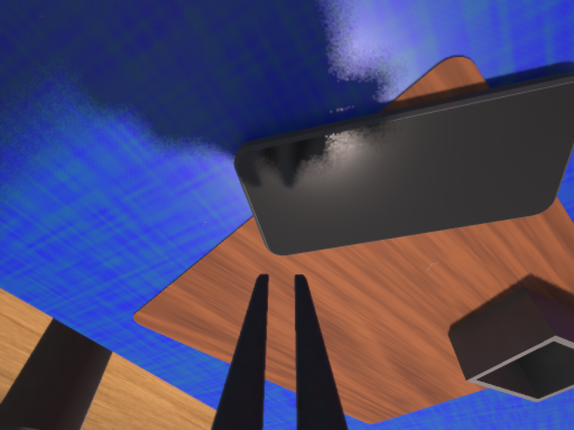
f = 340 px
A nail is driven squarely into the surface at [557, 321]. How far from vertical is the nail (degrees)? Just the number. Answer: 90
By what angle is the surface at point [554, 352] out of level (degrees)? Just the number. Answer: 90
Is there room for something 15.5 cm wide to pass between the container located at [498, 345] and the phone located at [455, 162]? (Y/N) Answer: N
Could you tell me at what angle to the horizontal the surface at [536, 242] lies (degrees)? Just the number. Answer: 0
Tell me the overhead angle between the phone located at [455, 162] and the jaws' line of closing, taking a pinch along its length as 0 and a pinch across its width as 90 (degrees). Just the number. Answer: 14
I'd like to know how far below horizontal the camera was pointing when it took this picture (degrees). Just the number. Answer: 50
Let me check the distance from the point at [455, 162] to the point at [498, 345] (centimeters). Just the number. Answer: 14.6
